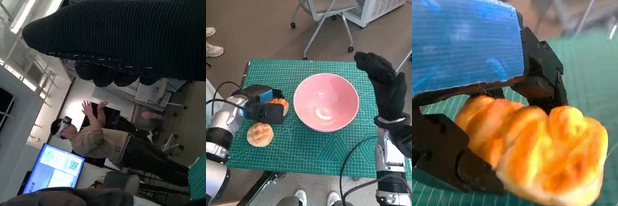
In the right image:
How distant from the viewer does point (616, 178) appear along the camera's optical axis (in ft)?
0.47

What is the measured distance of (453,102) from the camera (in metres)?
0.25

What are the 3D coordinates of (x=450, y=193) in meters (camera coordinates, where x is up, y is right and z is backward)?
(-0.073, -0.052, -0.164)

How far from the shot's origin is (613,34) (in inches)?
11.23

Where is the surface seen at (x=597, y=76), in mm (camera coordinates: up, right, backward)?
(29, 92, -228)

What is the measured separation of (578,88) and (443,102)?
0.16 m

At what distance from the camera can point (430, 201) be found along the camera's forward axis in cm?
16.2

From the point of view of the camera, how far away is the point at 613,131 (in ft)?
0.56

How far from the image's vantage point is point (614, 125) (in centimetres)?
17.5

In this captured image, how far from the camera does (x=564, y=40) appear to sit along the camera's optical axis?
302 millimetres

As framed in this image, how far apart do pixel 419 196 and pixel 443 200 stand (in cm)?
2.4

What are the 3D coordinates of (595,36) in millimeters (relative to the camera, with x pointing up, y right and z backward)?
(95, 114, -293)

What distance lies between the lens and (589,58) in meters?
0.26

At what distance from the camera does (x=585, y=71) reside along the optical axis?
239 millimetres
